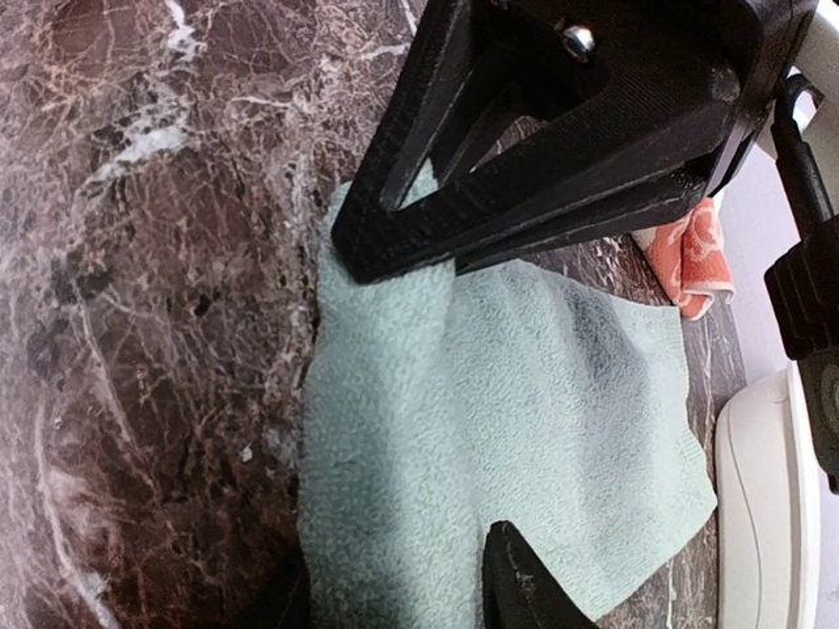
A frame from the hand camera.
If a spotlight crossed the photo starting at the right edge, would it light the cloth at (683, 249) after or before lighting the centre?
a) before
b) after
a
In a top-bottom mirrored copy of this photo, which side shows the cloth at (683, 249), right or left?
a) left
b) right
b
